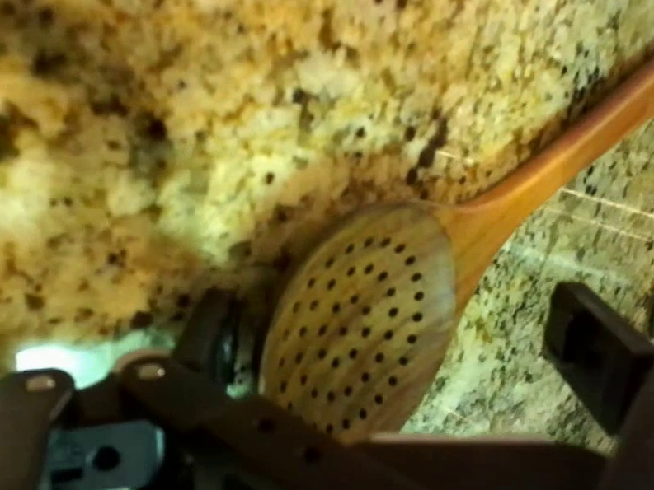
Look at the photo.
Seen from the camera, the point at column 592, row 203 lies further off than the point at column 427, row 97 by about 9.1 cm.
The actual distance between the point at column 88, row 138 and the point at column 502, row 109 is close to 13.8 cm.
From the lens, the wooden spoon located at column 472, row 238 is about 19.7 cm away.
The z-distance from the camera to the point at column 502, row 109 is 20.4 cm.
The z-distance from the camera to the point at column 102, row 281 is 12.8 cm.
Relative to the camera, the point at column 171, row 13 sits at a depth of 12.0 cm.
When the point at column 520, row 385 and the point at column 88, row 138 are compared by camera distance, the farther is the point at column 520, row 385.
